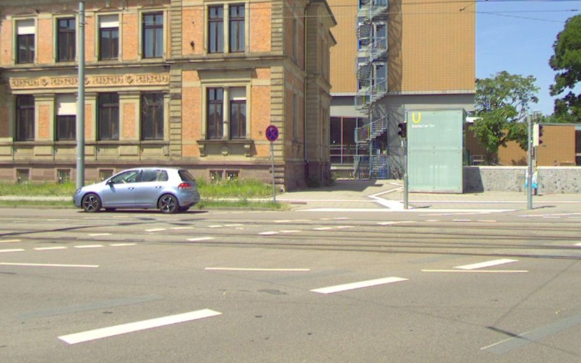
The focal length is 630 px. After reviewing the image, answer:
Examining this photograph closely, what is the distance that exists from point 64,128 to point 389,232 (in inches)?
1001

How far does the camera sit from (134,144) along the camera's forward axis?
3341 cm

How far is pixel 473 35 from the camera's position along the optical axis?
185 ft

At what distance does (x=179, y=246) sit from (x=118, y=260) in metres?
2.31

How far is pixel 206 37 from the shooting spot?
31.9m

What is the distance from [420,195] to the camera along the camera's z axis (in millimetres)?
29331

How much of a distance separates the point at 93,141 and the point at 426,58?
1325 inches

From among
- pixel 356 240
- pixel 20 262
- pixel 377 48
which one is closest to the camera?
pixel 20 262

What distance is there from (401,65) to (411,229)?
147ft

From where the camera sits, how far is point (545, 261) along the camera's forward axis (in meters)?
9.79

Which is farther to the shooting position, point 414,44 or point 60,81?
point 414,44

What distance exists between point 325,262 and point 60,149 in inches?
1119

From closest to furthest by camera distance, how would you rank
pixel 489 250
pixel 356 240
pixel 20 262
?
1. pixel 20 262
2. pixel 489 250
3. pixel 356 240

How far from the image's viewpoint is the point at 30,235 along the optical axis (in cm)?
1327

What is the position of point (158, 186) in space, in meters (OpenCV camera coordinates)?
(-4.18, 0.16, 19.73)

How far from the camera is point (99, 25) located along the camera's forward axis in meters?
33.9

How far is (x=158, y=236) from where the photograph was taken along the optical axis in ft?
42.7

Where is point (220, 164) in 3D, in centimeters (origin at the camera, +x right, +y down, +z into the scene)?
(-356, -82, 3176)

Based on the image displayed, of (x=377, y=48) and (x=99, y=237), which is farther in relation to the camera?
(x=377, y=48)

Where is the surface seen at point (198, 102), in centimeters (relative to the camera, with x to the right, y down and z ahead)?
(-475, -387, 3200)

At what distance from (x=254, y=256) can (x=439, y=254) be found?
120 inches

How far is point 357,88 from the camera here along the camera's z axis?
191ft

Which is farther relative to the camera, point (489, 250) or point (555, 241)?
point (555, 241)
